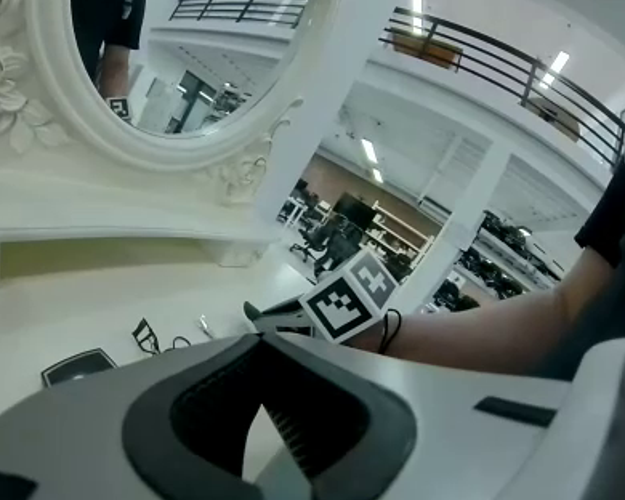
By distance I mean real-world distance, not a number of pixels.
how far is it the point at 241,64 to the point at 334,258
3345 millimeters.
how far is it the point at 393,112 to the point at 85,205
3506 millimeters.
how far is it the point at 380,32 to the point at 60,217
1139 millimeters.
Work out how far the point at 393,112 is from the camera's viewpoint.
2929 millimeters.
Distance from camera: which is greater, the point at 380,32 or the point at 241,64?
The point at 241,64.
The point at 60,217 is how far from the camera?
161 millimeters.
